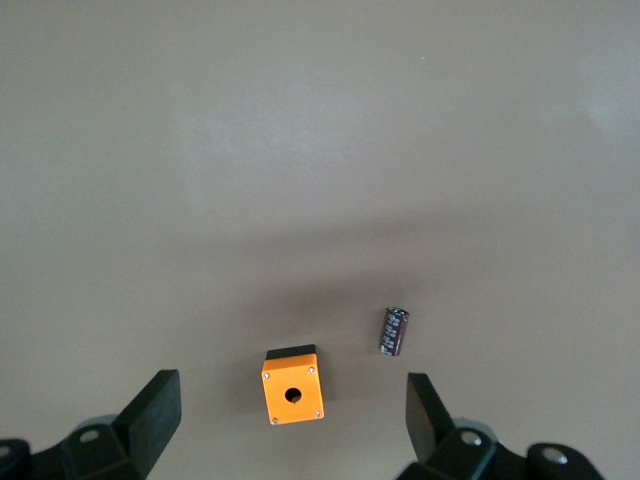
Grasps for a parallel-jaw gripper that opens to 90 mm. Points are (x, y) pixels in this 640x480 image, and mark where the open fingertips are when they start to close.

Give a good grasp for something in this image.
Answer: [[262, 387], [325, 378]]

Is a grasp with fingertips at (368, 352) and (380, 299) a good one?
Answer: No

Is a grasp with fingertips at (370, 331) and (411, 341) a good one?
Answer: Yes

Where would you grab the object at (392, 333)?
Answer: [[376, 327], [408, 332]]

